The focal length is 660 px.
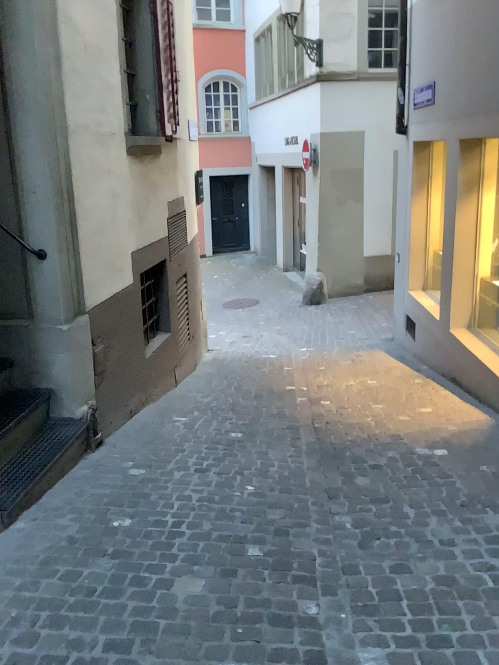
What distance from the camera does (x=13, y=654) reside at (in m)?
2.12

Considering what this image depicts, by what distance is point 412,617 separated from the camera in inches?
93.0

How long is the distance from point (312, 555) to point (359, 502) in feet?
2.13

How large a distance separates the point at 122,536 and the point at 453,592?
55.0 inches

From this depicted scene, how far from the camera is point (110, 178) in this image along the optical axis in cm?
446

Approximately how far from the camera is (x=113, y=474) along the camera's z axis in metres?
3.71

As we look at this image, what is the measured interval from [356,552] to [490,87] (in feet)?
11.5

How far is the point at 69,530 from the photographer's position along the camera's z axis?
299cm

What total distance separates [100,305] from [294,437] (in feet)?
5.28

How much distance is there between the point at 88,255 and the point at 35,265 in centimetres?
39

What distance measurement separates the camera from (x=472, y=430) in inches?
178

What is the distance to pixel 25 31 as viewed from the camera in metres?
3.48

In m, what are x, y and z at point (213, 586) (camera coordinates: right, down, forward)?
(-0.14, 0.97, 2.57)

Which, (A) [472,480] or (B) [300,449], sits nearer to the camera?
(A) [472,480]

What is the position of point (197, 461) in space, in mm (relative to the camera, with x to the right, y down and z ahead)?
(-312, 775, 4003)

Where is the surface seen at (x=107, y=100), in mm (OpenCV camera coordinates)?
(-952, -1554, 4394)

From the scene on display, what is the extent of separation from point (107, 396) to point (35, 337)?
3.11 feet

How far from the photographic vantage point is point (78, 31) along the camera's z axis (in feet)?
12.8

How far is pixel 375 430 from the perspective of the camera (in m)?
4.72

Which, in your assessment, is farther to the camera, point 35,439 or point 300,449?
point 300,449
